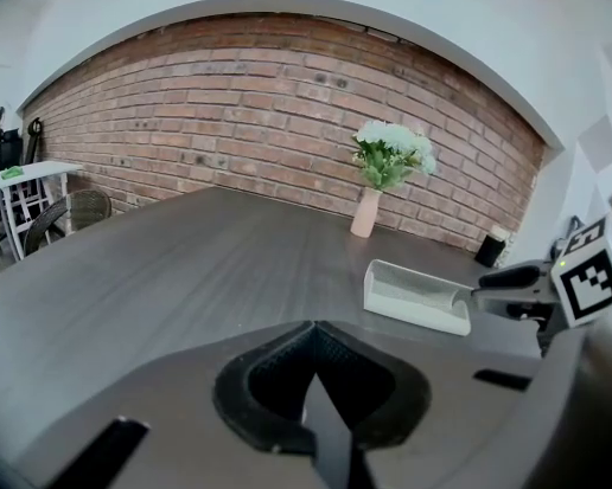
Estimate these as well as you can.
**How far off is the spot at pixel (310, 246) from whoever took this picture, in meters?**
The camera is 0.345 m from the spot at pixel (310, 246).

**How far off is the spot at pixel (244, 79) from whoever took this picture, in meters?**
The camera is 0.454 m from the spot at pixel (244, 79).

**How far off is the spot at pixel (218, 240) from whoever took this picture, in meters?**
The camera is 0.284 m from the spot at pixel (218, 240).

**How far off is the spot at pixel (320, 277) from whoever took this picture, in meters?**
The camera is 0.263 m from the spot at pixel (320, 277).

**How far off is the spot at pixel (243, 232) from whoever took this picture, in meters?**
The camera is 0.334 m from the spot at pixel (243, 232).

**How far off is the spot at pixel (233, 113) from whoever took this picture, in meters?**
The camera is 0.505 m from the spot at pixel (233, 113).

